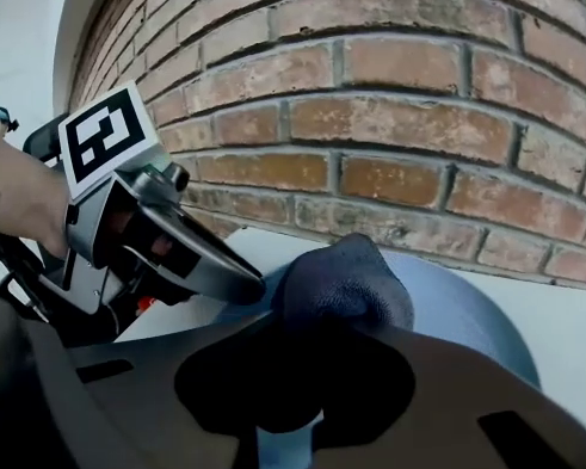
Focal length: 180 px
measured depth of the spot at pixel (264, 190) = 25.3 centimetres
measured depth of the cloth @ (345, 284) = 8.4 centimetres
measured depth of the spot at pixel (364, 316) = 8.1 centimetres
measured depth of the spot at pixel (424, 149) = 13.9 centimetres
measured depth of the spot at pixel (361, 137) = 16.1 centimetres
